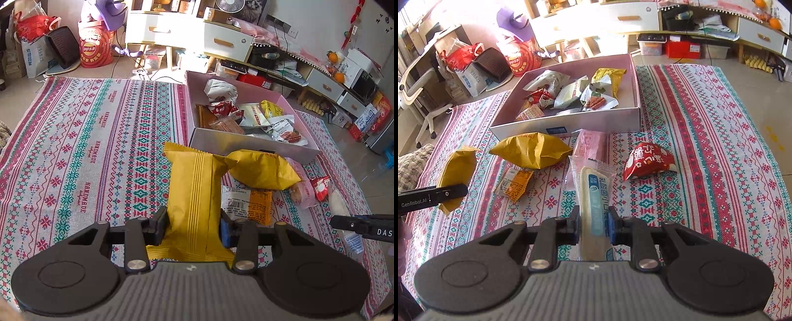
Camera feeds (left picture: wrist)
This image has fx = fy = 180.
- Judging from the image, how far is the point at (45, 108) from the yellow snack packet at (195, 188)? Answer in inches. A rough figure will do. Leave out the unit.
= 13
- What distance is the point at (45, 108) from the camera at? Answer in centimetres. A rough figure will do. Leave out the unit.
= 25
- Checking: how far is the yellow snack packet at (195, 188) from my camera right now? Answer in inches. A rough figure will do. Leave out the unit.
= 5
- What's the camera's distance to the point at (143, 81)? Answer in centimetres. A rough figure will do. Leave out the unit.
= 36
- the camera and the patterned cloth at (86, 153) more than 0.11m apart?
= Yep.
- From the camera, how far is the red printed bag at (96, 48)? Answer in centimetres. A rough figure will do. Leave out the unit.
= 88
